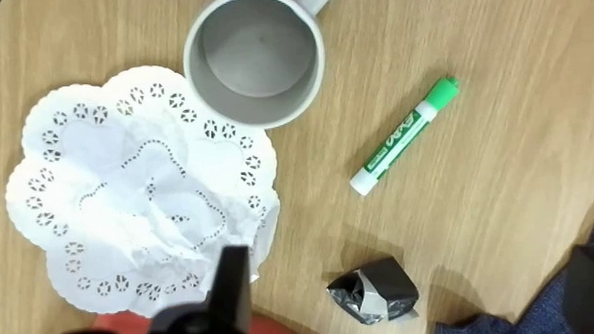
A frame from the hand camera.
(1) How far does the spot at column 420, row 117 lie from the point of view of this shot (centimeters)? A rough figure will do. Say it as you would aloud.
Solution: forty-seven centimetres
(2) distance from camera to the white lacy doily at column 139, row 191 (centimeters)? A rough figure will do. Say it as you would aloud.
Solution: forty-nine centimetres
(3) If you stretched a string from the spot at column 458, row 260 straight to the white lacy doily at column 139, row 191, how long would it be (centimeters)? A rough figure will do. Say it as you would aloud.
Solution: twenty-nine centimetres
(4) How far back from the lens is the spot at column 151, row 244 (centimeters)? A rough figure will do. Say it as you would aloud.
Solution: fifty-one centimetres
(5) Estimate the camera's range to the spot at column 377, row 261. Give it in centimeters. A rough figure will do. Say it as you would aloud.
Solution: fifty-one centimetres
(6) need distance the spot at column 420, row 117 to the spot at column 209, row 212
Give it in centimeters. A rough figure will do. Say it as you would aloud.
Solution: nineteen centimetres
